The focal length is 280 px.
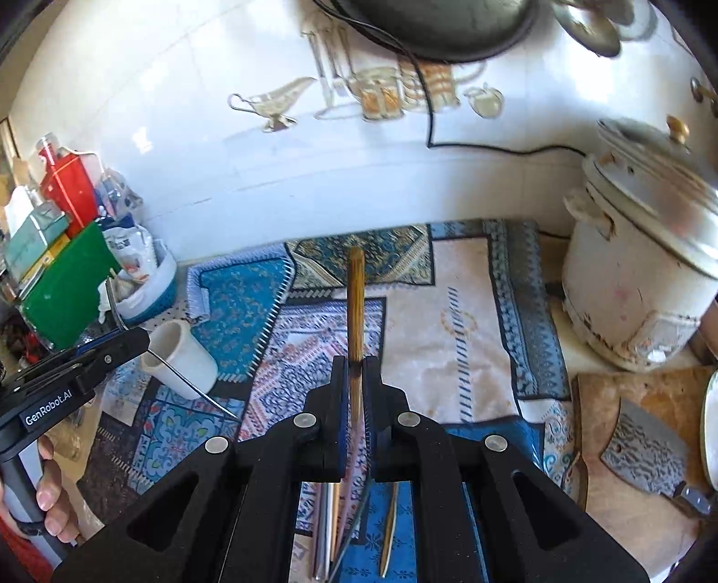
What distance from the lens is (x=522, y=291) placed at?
36.2 centimetres

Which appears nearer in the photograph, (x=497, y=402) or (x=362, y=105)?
(x=497, y=402)

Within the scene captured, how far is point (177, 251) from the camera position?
1.733 feet

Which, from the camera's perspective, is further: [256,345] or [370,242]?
[370,242]

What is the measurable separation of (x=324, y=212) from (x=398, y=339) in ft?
0.74

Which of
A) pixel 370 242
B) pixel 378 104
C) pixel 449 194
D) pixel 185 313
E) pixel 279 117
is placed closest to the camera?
pixel 378 104

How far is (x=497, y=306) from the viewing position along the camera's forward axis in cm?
36.7

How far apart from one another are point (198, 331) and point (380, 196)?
1.266 ft

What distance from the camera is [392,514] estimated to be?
0.691 feet

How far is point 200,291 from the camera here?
485 mm

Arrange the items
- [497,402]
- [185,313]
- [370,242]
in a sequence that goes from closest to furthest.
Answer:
[497,402] → [370,242] → [185,313]

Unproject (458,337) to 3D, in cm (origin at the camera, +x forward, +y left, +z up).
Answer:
(34.1, -12.8, -5.8)

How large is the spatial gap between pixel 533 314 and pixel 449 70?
343mm

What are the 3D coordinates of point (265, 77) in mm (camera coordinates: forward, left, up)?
(277, 121, 287)

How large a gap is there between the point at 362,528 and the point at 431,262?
1.252 feet

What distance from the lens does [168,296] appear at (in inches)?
19.11

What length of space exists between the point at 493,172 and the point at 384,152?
0.16 metres

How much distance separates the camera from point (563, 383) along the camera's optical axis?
0.862 ft

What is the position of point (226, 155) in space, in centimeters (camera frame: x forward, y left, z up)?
(36.8, 20.6, 21.6)

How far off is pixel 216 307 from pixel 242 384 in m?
0.19

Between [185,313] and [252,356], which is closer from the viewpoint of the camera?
[252,356]

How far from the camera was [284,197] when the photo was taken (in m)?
0.42

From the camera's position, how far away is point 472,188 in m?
0.36
